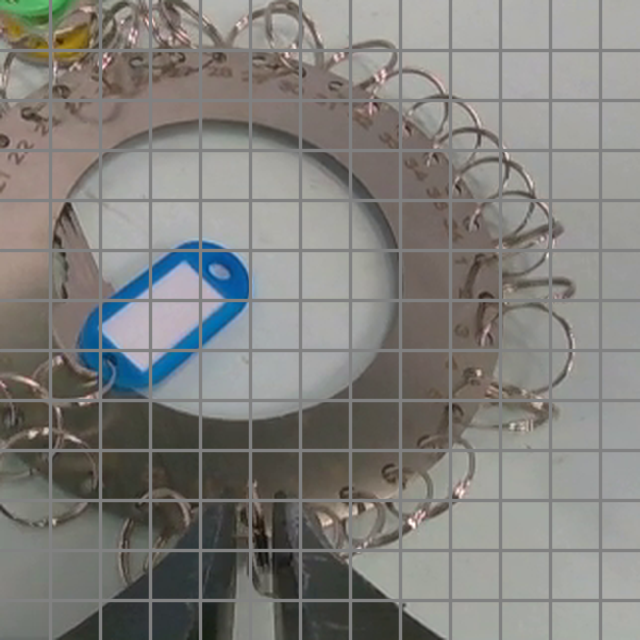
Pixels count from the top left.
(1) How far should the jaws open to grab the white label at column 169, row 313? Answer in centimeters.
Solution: 1.5 cm
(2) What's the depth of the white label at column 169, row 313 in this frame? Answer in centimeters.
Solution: 17.9 cm
